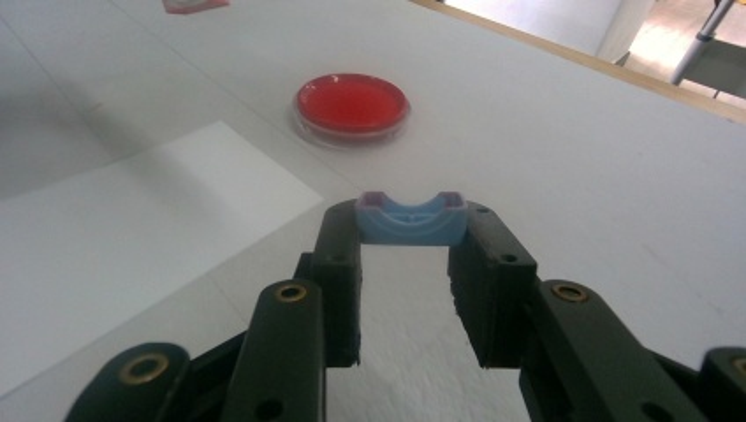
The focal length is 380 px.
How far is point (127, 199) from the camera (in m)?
0.197
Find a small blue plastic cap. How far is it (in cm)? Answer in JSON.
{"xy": [409, 218], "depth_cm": 8.1}
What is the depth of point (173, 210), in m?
0.195
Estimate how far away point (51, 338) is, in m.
0.143
